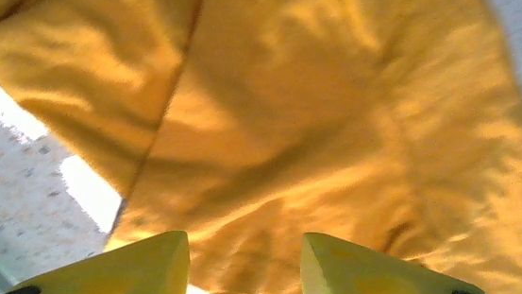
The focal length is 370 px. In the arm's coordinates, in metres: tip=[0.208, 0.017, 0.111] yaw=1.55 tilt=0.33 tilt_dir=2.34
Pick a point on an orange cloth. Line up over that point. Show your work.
Orange cloth: pixel (276, 64)
Where the gripper would land: (201, 141)
Error right in the picture ≈ 0.038 m
Error up in the picture ≈ 0.037 m
Picture right, in the arm's axes = (cos(yaw), sin(yaw)) = (cos(1.55), sin(1.55)) = (0.021, 1.000)
Picture up, in the arm's axes = (-sin(yaw), cos(yaw)) = (-1.000, 0.021)
Move = error right × picture right + error up × picture up = 0.038 × (0.021, 1.000) + 0.037 × (-1.000, 0.021) = (-0.036, 0.039) m
New position = tip + move = (0.208, 0.017) + (-0.036, 0.039) = (0.172, 0.056) m
Distance to move = √((-0.036)² + 0.039²) = 0.053 m
Lined up already (within 0.02 m)? 0.053 ≥ 0.02, so no
